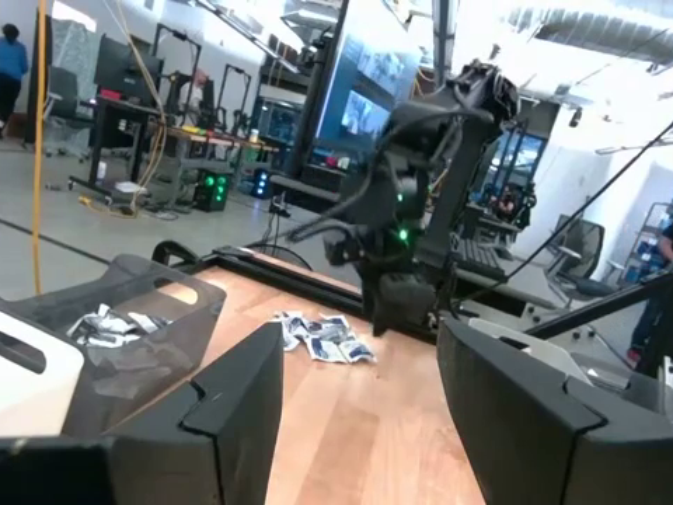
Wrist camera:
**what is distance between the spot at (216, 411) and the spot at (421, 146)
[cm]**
47.4 cm

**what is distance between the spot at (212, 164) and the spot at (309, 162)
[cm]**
418.0 cm

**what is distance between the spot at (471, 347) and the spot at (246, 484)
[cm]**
4.8 cm

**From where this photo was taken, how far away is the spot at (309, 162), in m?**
1.223 m

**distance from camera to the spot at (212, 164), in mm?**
5110 mm

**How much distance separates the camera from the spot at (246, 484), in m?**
0.072 m

